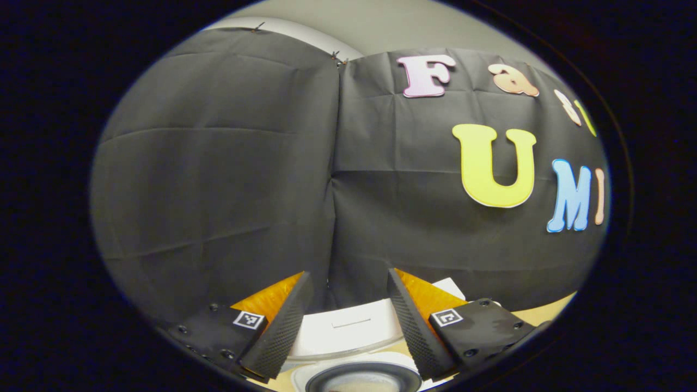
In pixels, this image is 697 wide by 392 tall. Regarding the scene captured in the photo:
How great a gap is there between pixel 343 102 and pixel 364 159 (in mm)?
405

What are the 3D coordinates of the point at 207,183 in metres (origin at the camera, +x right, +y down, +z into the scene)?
(-0.435, -0.050, 0.404)

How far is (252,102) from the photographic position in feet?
1.568

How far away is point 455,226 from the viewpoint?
509 millimetres

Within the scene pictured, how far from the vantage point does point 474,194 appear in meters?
0.473

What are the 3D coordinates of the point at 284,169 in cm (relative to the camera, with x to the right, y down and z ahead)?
(-24.6, -12.4, 62.6)

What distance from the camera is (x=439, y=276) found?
1.716 feet

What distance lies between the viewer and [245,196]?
1.700 ft

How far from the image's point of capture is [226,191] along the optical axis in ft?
1.510

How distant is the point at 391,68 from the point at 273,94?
608mm

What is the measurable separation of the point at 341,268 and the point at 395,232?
0.328m

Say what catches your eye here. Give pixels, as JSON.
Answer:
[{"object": "rice cooker", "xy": [362, 375]}]

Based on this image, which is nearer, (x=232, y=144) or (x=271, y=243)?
(x=232, y=144)

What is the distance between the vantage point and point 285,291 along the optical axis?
0.108 m

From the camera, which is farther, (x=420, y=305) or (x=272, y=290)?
(x=272, y=290)

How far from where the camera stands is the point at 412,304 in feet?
0.279

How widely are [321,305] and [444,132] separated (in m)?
1.087

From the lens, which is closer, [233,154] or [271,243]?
[233,154]
